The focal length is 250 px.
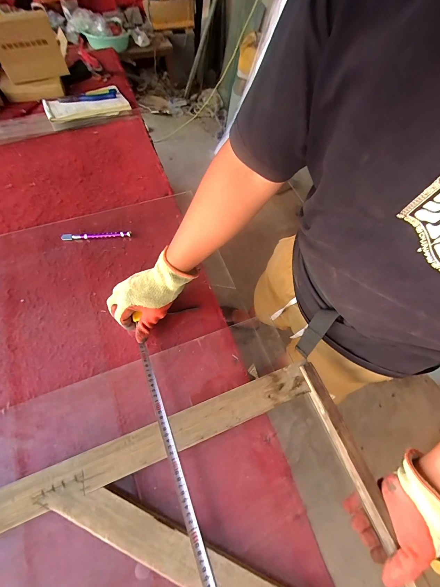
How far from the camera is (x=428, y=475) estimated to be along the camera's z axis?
37.3 cm

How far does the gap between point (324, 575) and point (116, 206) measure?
2.941 feet

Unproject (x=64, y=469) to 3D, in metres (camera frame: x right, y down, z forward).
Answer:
(-0.260, 0.295, 0.424)

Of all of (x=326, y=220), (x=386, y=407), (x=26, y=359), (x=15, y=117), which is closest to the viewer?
(x=326, y=220)

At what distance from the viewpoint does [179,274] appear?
481 mm

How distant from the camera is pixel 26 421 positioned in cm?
46.9

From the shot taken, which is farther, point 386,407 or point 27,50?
point 386,407

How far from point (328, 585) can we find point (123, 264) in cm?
71.3

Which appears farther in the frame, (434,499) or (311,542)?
(311,542)

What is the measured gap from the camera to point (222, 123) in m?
2.481

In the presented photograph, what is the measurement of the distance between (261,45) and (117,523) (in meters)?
2.604

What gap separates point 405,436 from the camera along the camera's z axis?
4.183ft

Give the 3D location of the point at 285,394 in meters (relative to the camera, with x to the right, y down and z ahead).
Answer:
(0.129, 0.196, 0.494)

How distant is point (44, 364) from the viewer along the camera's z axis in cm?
51.6

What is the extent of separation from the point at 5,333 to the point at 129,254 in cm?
31.2

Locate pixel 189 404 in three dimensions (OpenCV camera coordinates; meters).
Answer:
(-0.060, 0.218, 0.496)

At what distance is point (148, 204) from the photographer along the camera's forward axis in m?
0.723

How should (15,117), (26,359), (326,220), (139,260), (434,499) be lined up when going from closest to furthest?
(326,220)
(434,499)
(26,359)
(139,260)
(15,117)

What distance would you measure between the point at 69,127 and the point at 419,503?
1298 mm

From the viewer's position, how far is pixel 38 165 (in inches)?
30.59

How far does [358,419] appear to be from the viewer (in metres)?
1.298

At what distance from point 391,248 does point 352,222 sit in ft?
0.160

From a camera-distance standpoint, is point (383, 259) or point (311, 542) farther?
point (311, 542)
